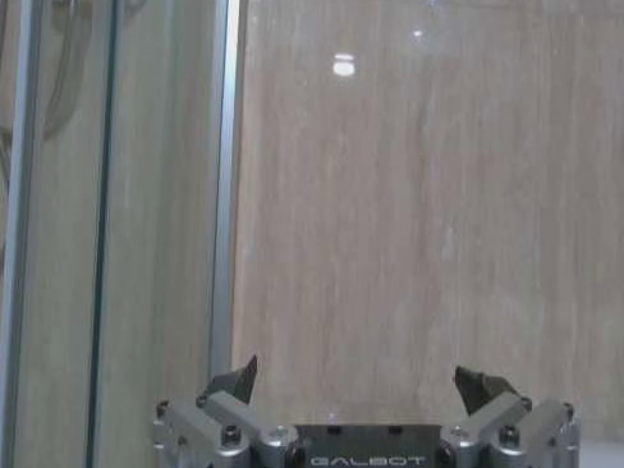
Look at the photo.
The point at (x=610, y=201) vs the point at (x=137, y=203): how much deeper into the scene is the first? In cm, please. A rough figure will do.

25 cm

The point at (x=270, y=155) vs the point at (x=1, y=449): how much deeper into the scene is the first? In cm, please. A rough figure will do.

48 cm

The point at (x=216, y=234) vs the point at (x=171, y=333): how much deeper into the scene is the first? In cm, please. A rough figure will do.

11 cm

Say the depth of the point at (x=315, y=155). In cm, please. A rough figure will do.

81 cm

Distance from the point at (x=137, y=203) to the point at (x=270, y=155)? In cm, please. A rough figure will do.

35 cm

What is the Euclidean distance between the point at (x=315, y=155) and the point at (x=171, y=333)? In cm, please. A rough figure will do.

36 cm

